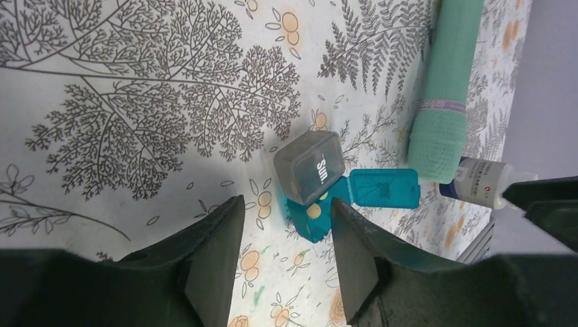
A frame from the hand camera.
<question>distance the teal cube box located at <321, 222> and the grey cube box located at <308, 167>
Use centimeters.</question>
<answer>3.8 centimeters.</answer>
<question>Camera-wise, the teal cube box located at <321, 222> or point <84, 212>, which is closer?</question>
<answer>Point <84, 212>.</answer>
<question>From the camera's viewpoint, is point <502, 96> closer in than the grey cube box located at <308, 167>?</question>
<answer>No.</answer>
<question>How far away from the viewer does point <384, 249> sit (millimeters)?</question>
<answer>81 millimeters.</answer>
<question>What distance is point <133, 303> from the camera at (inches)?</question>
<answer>2.0 inches.</answer>
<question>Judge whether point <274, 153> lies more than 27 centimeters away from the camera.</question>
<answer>No.</answer>
